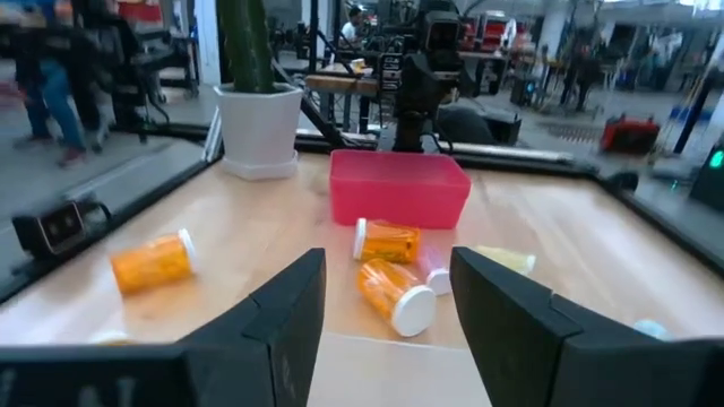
Range to the spot at (x=345, y=358), in m?
=> 0.28m
Depth of the spot at (x=571, y=32) from the viewer, in m?
=> 4.33m
The spot at (x=709, y=89) nearer to the lens than the spot at (x=620, y=31)? Reply YES or NO.
=> YES
I'm wondering how far the spot at (x=634, y=143) is from the spot at (x=677, y=313). Report lengths in m.
=> 4.17m
distance camera the spot at (x=634, y=143)
Report lengths in m.
=> 3.65m
please estimate depth for the spot at (x=630, y=126)
Report lengths in m.
=> 3.61m
